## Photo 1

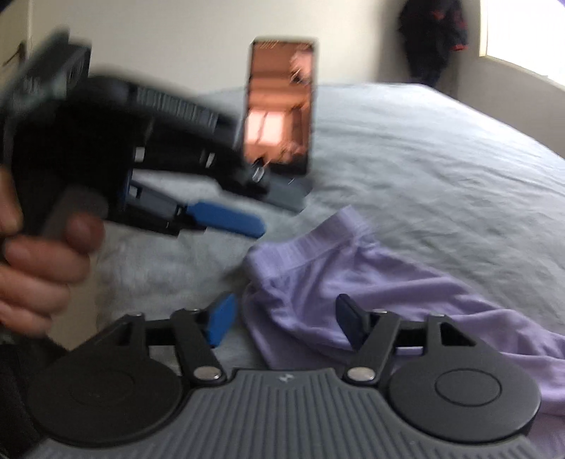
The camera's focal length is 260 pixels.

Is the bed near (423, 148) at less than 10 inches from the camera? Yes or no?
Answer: no
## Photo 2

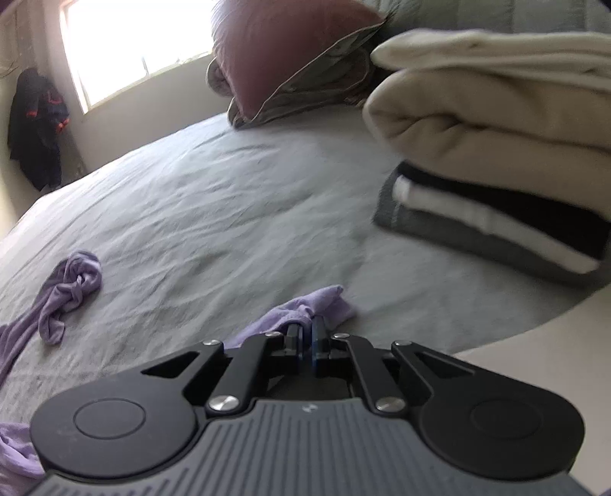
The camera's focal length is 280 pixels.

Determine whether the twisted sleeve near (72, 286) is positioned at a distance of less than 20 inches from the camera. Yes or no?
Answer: yes
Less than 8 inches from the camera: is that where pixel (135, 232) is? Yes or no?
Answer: no
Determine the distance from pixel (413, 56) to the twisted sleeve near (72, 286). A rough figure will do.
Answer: Estimated: 15 inches.
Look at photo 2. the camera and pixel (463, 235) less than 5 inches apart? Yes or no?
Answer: no
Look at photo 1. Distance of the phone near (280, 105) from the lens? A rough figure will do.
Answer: 10 inches, roughly.
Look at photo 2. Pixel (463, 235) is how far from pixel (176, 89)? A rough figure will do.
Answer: Just about 100 inches.
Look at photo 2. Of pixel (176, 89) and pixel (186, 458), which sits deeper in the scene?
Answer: I think pixel (176, 89).
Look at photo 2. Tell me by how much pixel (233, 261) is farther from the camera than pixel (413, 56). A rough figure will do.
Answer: 5 inches more distance.
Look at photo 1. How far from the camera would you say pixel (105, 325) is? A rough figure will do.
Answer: Looks like 7 inches.
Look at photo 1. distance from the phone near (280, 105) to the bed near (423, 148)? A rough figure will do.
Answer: Looks like 14 inches.
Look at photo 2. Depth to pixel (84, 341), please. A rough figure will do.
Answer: 8 inches from the camera.
